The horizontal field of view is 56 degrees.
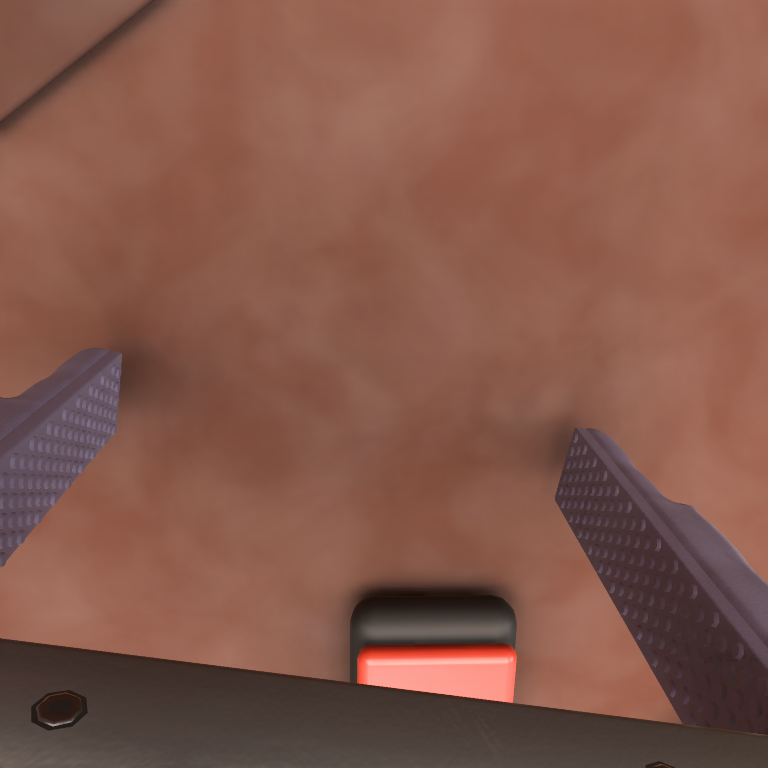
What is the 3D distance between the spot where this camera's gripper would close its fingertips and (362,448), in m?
0.021

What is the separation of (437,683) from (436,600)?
0.025m

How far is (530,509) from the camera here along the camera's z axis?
236mm

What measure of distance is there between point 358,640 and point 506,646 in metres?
0.047

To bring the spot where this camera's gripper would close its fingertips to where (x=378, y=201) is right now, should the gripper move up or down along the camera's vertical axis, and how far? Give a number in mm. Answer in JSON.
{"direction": "up", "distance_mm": 64}

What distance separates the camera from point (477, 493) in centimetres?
23.3

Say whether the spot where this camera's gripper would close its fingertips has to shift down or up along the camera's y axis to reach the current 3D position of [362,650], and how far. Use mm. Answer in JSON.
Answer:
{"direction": "down", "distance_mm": 70}

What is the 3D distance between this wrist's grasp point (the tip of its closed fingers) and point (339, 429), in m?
0.017

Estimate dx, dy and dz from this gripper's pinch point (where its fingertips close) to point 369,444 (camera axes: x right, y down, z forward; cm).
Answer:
(0.6, 0.6, 1.9)

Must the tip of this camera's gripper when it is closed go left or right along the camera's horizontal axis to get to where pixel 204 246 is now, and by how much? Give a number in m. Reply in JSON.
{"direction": "left", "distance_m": 0.041}

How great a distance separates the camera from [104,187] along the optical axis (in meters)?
0.200

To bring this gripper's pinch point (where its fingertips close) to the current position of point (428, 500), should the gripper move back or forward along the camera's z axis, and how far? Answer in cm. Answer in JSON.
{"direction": "forward", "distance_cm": 2.6}

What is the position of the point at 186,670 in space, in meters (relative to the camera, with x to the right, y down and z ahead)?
(-0.020, 0.029, 0.073)

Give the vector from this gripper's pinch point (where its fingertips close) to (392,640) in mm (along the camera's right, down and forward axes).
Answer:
(13, 68, 20)

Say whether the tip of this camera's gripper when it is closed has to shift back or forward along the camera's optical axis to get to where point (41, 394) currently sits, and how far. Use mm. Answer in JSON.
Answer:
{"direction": "back", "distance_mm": 49}

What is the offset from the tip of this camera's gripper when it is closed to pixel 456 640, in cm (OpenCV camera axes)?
(3.3, 6.8, 2.1)

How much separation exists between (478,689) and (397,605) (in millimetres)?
36

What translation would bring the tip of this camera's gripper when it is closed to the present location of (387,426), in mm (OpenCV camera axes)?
(11, 0, 17)

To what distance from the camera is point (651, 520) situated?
0.157 metres

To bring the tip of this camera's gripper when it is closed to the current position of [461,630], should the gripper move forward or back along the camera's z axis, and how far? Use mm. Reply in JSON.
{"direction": "forward", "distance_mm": 21}
